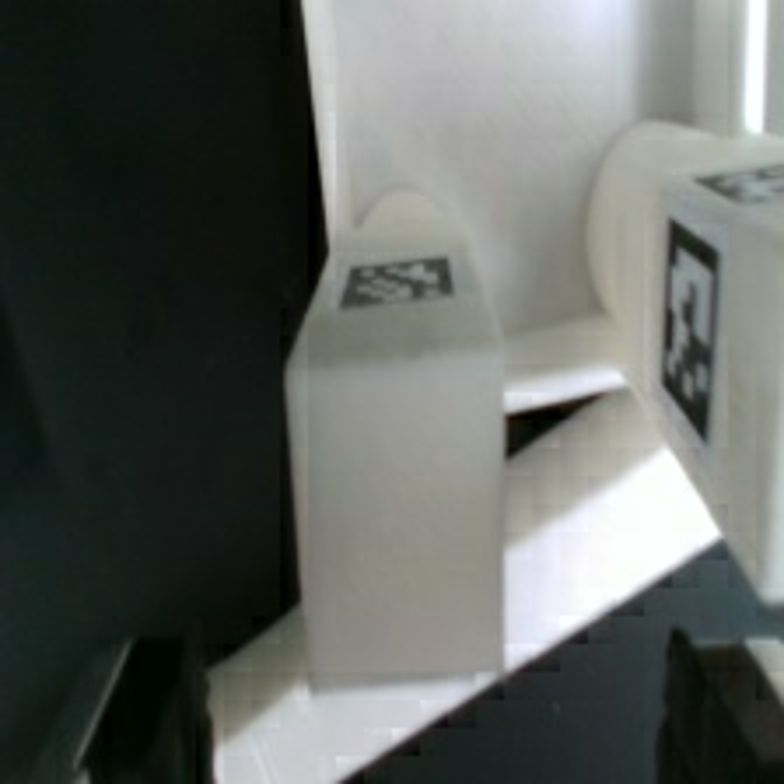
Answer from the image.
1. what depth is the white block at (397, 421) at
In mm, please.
It's roughly 77 mm from the lens.
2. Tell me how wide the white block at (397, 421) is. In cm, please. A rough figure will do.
3 cm, roughly.
